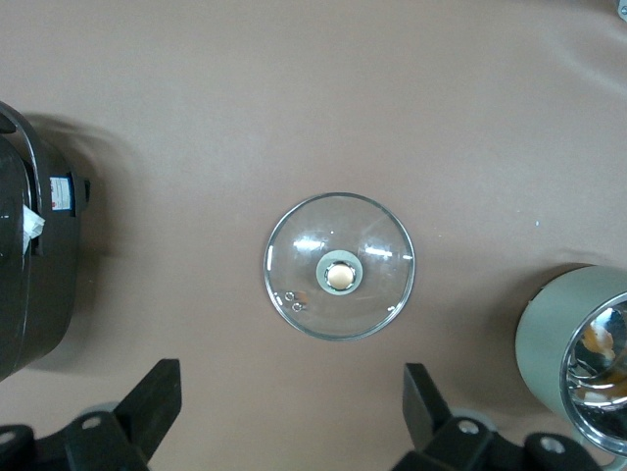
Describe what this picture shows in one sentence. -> A round glass lid lies on a plain beige surface between a dark appliance-like object on the left and a pale green pot with a shiny metal interior on the right, with black gripper fingers at the bottom.
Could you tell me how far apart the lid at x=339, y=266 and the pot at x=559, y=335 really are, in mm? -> 310 millimetres.
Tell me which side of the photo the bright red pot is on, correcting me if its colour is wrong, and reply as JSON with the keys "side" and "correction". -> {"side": "right", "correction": "The pot is pale green, not bright red."}
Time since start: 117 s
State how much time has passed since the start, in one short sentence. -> 117 seconds have passed since the start.
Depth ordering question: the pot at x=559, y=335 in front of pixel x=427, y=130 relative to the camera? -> Yes.
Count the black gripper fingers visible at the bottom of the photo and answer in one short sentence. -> There are two black gripper fingers.
